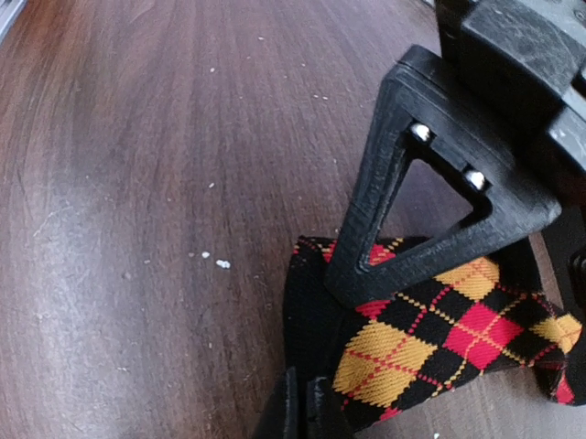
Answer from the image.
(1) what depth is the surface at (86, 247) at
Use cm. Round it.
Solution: 9 centimeters.
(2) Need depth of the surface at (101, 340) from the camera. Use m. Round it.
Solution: 0.08 meters.
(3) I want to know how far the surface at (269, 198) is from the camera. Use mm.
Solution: 127 millimeters.
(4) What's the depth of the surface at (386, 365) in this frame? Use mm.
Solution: 108 millimeters.
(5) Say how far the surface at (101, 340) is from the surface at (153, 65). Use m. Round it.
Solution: 0.13 meters.
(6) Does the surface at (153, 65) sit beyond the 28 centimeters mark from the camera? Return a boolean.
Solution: False
